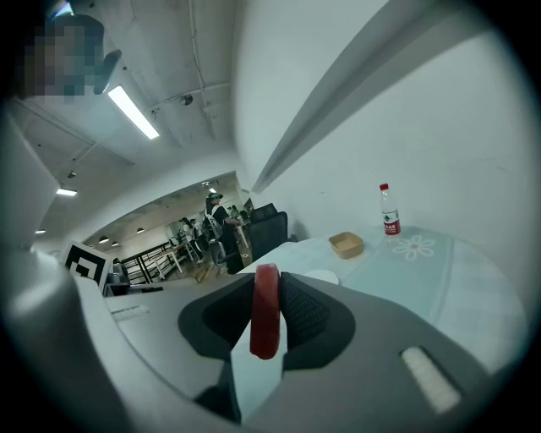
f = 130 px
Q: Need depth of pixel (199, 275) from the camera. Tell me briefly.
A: About 8.9ft from the camera.
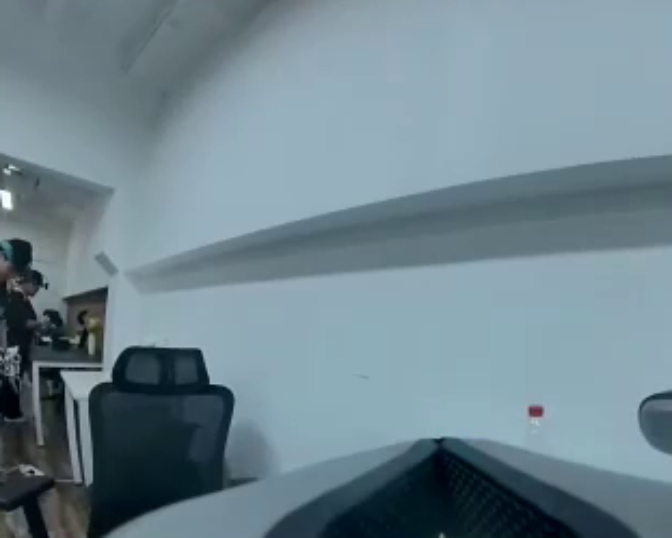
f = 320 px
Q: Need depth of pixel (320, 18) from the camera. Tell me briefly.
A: About 4.5ft from the camera.
